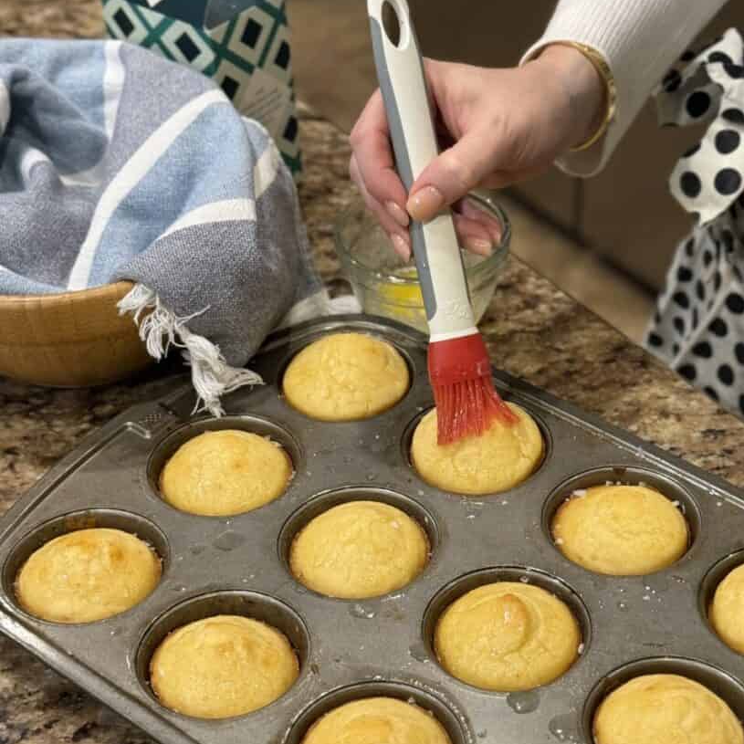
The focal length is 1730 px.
Can u tell how long the red silicone brush head near (464, 388) is
I need it in inches. No need to be exact. Leave out the unit.
2
the small glass bowl near (402, 277), width
I need it in inches. No need to be exact. Leave out the unit.
4
